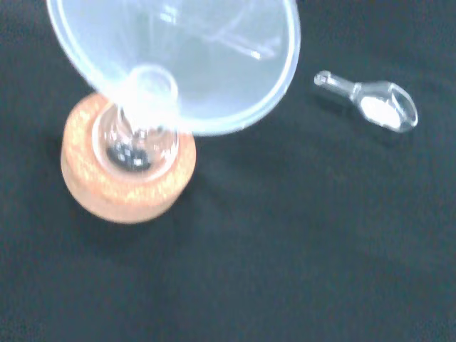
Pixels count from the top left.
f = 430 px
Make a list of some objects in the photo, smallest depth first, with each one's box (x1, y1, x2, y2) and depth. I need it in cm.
1. round cork stand: [61, 93, 196, 224]; 24.1 cm
2. glass round-bottom flask: [92, 105, 179, 182]; 25.1 cm
3. white powder: [360, 96, 402, 129]; 40.1 cm
4. clear spoon: [314, 71, 418, 133]; 40.2 cm

